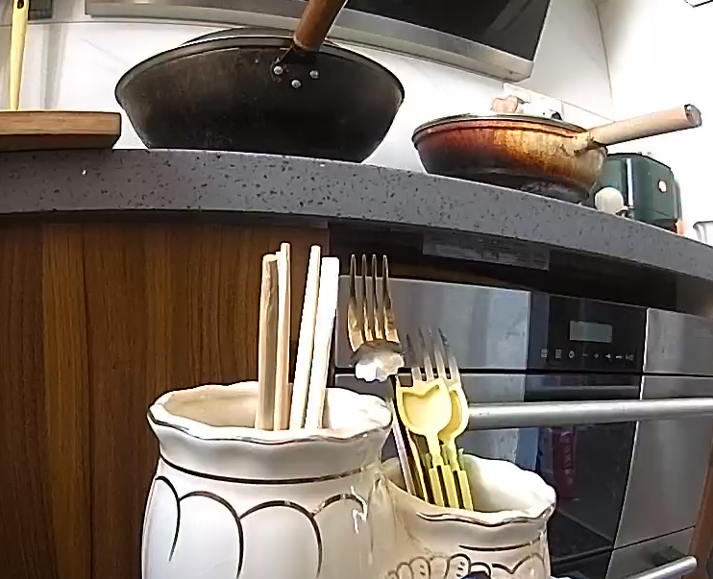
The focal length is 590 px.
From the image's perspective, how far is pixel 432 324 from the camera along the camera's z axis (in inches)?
19.95

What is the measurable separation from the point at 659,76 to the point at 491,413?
1.215 metres

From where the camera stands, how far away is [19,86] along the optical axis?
80.6 cm

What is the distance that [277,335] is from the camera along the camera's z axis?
24.3 centimetres

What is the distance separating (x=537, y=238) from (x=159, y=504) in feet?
1.413

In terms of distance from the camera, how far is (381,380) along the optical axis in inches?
11.75

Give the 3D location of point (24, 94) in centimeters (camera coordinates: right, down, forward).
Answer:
(-52.8, -36.1, 85.7)

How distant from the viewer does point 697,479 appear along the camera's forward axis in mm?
701

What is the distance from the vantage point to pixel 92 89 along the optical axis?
0.910 metres

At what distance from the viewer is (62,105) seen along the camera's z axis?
2.912 feet

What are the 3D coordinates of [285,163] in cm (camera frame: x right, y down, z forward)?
(-4.7, -9.2, 42.2)

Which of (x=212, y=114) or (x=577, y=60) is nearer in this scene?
(x=212, y=114)

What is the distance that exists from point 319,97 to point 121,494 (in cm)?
45.5

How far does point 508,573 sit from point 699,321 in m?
0.629

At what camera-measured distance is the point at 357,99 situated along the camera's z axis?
66.5 cm

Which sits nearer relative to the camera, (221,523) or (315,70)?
(221,523)

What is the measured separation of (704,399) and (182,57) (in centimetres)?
71.2

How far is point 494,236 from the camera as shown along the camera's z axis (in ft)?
1.667

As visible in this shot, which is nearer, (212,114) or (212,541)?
(212,541)

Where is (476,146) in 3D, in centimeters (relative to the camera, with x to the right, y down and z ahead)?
(18.2, -21.3, 84.8)

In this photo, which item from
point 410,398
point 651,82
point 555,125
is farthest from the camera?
point 651,82

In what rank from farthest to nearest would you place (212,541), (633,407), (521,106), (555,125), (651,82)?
(651,82) → (521,106) → (555,125) → (633,407) → (212,541)

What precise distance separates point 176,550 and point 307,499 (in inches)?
1.79
